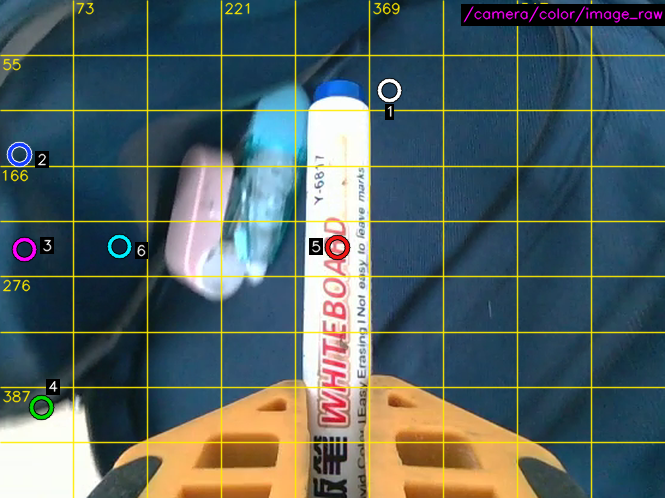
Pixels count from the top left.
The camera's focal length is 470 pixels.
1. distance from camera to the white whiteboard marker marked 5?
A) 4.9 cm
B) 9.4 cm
B) 9.4 cm
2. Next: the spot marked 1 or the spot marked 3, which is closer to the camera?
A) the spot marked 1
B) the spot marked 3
B) the spot marked 3
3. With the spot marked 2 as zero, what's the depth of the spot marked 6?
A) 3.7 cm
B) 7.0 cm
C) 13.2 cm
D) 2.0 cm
B) 7.0 cm
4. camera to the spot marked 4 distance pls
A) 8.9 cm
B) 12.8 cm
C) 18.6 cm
C) 18.6 cm
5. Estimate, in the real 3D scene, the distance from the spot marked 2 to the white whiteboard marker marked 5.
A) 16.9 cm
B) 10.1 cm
B) 10.1 cm
